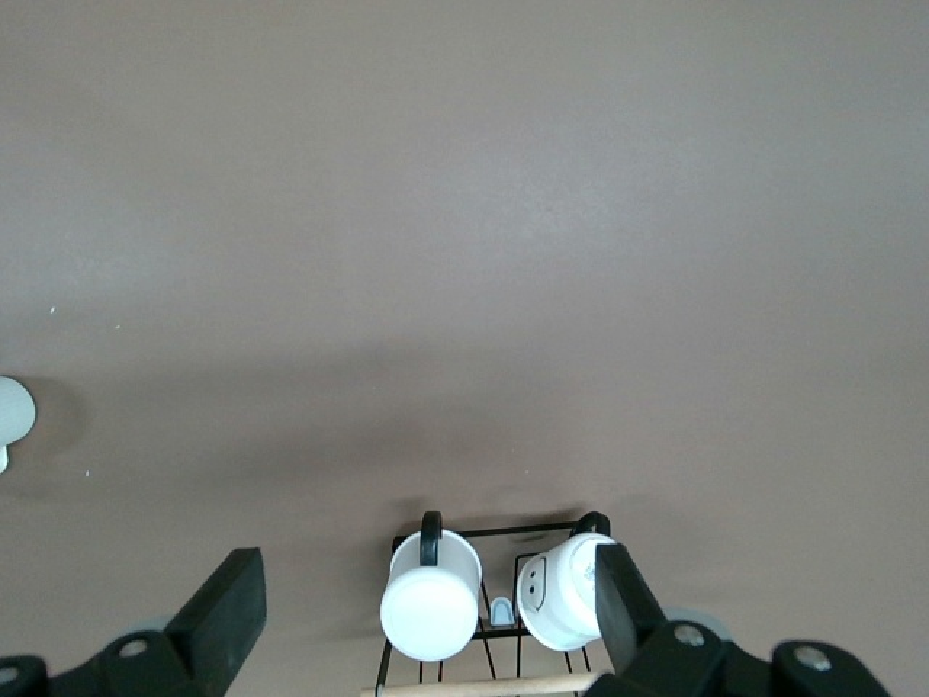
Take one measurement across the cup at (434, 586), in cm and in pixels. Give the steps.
Physical span ≈ 8.3 cm
Edges: (387, 581), (478, 591)
Apparent span = sqrt((478 - 387)^2 + (591 - 581)^2) = 92 px
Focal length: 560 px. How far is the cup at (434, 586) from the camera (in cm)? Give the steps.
Distance from the camera = focal length * physical span / apparent span = 560 * 8.3 / 92 = 50.5 cm
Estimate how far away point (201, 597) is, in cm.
12.2
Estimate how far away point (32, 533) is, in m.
0.644
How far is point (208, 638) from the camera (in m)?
0.117
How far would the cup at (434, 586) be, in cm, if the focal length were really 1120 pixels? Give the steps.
Distance from the camera = focal length * physical span / apparent span = 1120 * 8.3 / 92 = 101.0 cm
